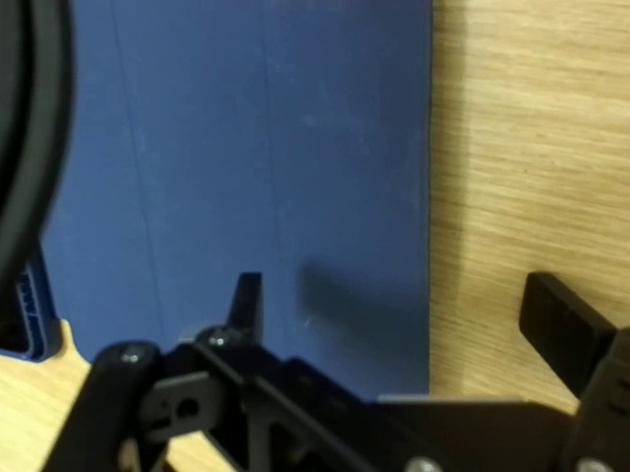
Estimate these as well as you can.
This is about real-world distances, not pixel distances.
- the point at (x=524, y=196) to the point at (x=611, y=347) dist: 5.6 centimetres.
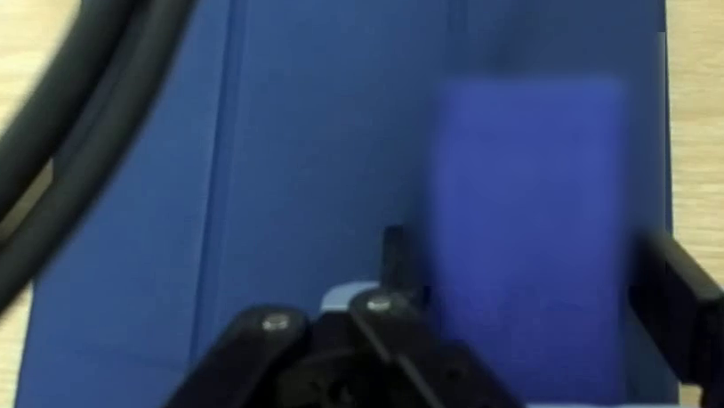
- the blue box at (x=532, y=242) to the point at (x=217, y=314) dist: 10.4 centimetres.
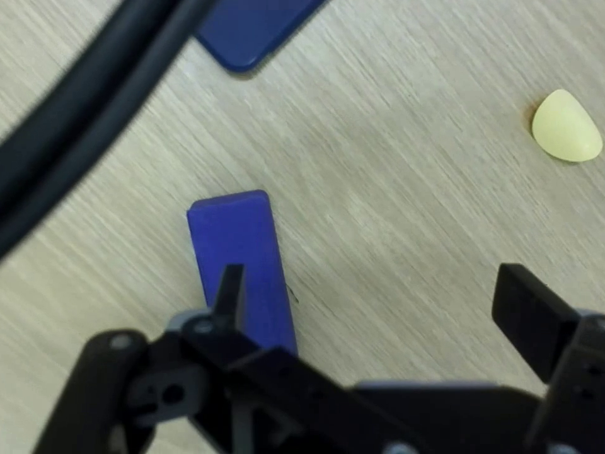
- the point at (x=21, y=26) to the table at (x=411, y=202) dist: 26.2 centimetres.
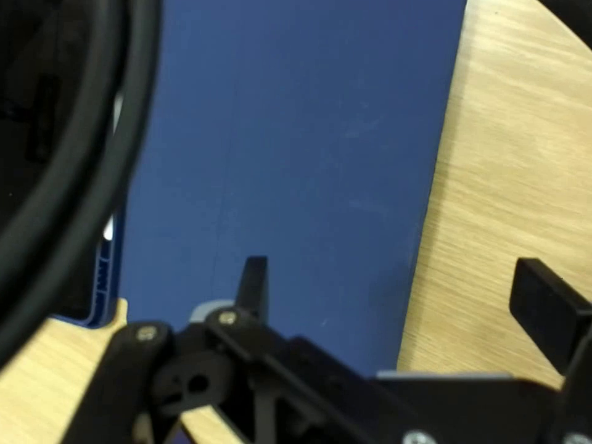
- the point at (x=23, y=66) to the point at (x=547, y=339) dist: 36.1 centimetres.
